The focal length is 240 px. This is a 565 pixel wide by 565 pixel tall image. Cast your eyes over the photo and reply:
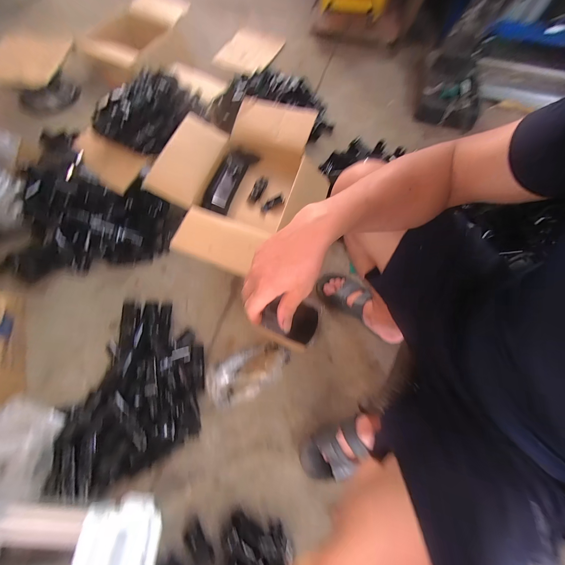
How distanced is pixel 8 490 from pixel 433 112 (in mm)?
1770

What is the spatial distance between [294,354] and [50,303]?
0.748m

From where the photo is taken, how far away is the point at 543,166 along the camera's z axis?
25.6cm

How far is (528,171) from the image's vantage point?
0.265m

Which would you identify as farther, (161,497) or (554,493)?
(161,497)

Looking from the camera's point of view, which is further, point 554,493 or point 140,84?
point 140,84

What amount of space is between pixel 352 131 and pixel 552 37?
1.264m

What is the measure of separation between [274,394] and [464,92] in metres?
1.422

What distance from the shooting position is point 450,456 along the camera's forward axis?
0.397 meters

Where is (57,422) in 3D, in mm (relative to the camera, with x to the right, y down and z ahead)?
(-561, 350, 600)

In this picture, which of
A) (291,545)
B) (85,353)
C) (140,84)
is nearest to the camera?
(291,545)

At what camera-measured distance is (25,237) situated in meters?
0.816

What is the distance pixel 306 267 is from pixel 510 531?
423 millimetres

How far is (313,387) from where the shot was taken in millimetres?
665

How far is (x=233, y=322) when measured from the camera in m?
0.744

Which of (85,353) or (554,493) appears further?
(85,353)

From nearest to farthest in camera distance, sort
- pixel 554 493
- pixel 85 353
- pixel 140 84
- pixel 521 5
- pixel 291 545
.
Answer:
pixel 554 493, pixel 291 545, pixel 85 353, pixel 140 84, pixel 521 5

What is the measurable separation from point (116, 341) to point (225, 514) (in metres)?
0.519

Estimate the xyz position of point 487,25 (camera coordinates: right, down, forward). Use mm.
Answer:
(953, -1195, 1119)

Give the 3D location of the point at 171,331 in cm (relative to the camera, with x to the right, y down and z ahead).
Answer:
(-32.2, 14.1, 69.7)

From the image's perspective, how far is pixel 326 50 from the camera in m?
1.247

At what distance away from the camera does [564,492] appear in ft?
1.001

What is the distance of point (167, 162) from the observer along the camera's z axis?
0.690m
